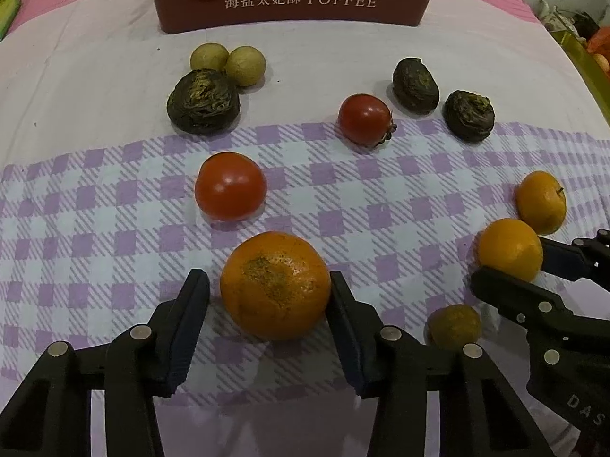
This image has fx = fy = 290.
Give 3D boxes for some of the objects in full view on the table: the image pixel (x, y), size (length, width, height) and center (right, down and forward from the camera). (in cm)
red tomato: [229, 186]; [2.8, 2.5, 2.5]; [-3.2, -1.5, 12.4] cm
red tomato: [364, 119]; [2.9, 2.1, 2.4]; [3.2, -5.3, 14.6] cm

